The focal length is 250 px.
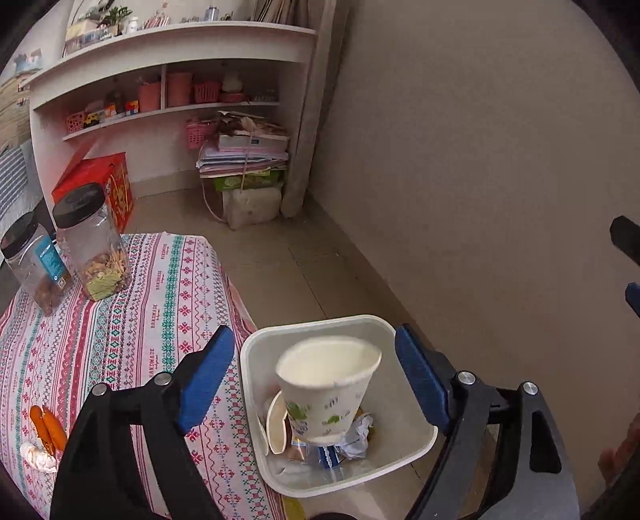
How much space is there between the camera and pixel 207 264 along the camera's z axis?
1.362ft

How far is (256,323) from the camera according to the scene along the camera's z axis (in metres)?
0.634

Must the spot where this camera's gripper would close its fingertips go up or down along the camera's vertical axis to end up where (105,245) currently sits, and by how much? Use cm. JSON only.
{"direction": "up", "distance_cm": 6.3}

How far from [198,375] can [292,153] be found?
859 millimetres

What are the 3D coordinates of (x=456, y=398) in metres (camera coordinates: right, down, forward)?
(0.049, 0.046, 0.066)

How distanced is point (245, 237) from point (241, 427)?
739 millimetres

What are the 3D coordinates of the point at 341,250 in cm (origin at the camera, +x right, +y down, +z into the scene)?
(9.3, -5.2, 87.2)

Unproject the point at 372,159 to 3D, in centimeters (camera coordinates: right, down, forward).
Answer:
(16.6, -30.7, 65.5)

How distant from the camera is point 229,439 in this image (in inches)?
8.16

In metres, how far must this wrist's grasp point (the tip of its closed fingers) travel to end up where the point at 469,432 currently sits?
0.095

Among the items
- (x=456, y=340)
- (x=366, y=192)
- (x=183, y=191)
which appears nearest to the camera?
(x=456, y=340)

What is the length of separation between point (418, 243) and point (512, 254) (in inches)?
9.74

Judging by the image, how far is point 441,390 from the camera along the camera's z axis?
69mm

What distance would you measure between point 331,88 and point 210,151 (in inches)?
19.13

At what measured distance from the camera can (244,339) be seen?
344 millimetres

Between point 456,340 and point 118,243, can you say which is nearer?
point 118,243

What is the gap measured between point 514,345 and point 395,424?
11.25 inches

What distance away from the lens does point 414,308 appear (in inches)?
23.80

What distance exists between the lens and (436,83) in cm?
39.5

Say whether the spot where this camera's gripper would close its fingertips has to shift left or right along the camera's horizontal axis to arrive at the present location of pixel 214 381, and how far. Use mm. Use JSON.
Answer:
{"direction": "left", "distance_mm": 40}

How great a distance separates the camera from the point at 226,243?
84.6cm

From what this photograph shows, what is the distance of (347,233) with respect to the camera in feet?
2.747

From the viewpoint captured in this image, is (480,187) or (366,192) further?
(366,192)

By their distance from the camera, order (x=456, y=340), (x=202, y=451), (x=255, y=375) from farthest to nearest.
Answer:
(x=456, y=340) > (x=255, y=375) > (x=202, y=451)

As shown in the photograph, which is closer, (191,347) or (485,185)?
(191,347)

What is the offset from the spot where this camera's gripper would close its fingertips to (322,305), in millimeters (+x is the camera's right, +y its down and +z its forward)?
(21, 84, 583)
